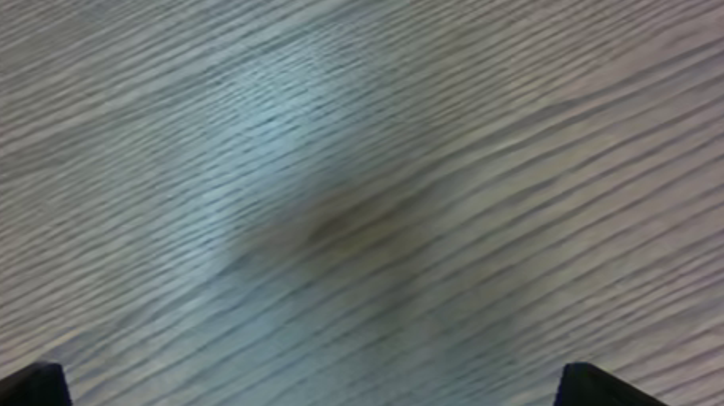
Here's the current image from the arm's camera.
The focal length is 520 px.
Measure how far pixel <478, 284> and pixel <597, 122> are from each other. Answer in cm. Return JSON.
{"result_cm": 9.4}
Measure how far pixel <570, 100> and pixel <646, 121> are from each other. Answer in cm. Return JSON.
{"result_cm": 3.7}
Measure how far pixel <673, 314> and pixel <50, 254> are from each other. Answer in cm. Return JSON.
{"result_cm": 30.5}
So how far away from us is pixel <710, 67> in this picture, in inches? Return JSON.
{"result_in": 10.1}
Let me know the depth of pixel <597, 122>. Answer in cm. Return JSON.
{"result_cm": 25.5}
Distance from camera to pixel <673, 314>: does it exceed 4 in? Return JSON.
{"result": true}
